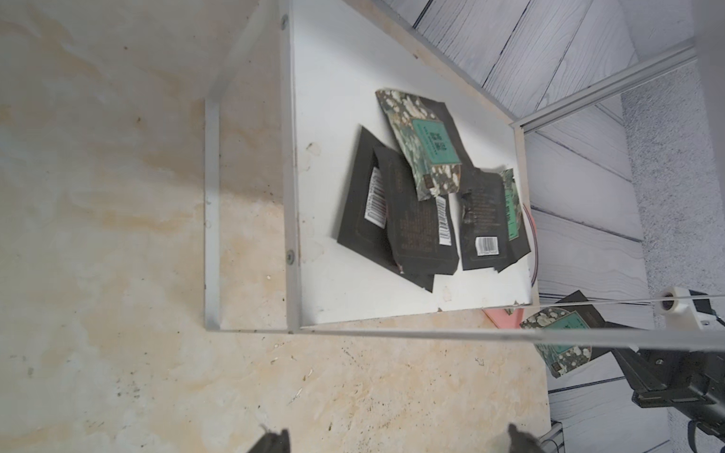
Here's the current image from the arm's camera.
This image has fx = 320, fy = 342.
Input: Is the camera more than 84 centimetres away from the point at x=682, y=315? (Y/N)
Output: N.
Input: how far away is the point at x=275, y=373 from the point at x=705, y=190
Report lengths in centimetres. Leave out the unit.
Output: 82.5
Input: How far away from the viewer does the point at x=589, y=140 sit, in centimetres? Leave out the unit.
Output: 74.3
